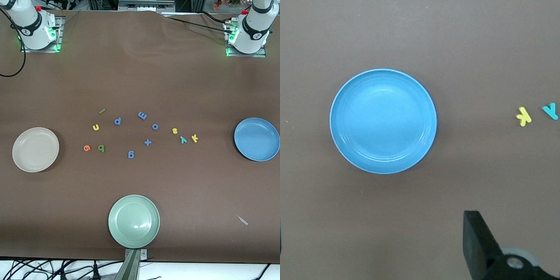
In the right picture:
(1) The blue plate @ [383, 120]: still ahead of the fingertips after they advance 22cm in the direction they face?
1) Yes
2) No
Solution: 1) Yes
